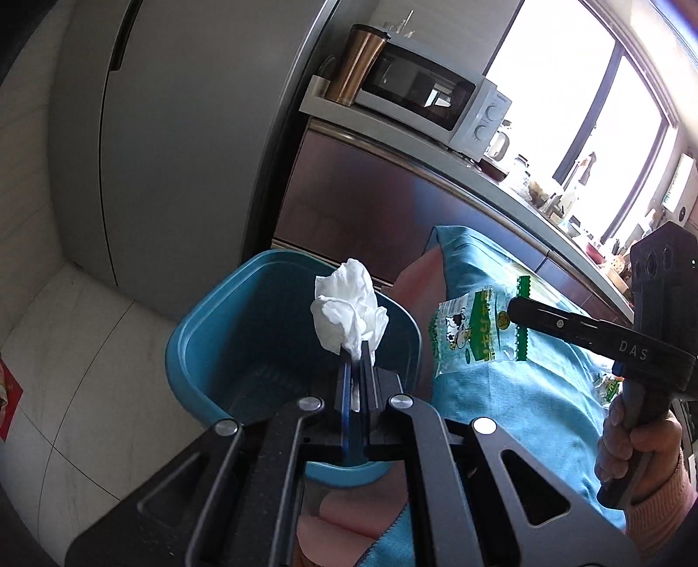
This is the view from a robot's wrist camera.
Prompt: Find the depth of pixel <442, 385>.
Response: Approx. 7.2 inches.

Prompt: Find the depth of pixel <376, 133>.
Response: Approx. 19.2 inches.

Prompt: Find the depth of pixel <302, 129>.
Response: Approx. 20.2 inches.

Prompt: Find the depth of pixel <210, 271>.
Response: Approx. 24.6 inches.

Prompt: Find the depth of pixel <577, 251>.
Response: Approx. 23.7 inches.

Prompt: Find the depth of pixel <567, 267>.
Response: Approx. 25.0 inches.

